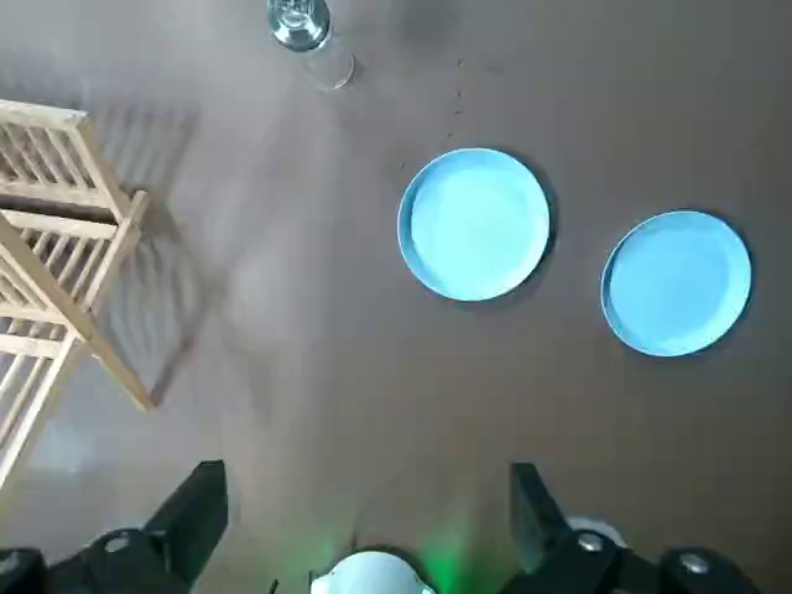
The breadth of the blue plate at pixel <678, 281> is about 18.9 centimetres.
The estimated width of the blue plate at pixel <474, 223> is 18.6 centimetres.
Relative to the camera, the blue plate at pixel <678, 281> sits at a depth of 61.0 centimetres.
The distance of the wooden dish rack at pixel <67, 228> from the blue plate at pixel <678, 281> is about 75.7 centimetres.
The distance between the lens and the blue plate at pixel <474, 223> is 60.1 centimetres.
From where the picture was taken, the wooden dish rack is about 56.6 centimetres away.
